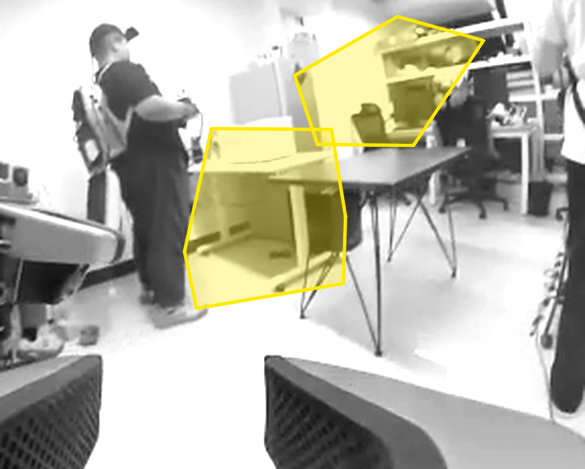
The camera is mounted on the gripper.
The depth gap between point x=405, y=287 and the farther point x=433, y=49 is 2.50 meters.
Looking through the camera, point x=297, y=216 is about 2.21 meters away.
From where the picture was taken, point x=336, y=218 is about 2.48 meters away.
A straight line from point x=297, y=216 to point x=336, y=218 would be 0.41 meters long.
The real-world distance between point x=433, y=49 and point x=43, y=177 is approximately 5.64 meters.
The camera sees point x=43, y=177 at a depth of 1.81 meters.
